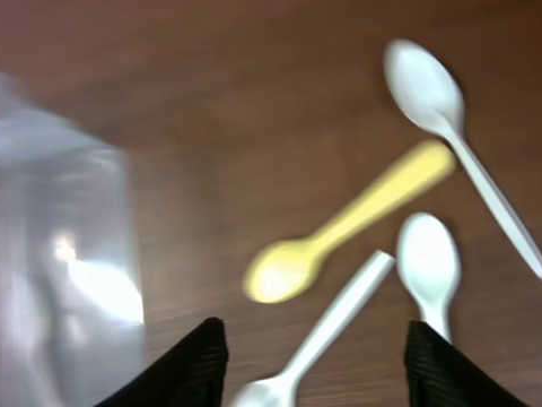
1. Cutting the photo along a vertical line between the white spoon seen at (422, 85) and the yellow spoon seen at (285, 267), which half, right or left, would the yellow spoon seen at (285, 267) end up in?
Left.
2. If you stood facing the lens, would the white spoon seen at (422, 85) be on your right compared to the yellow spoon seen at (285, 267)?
No.
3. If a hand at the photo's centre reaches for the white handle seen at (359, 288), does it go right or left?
Right.
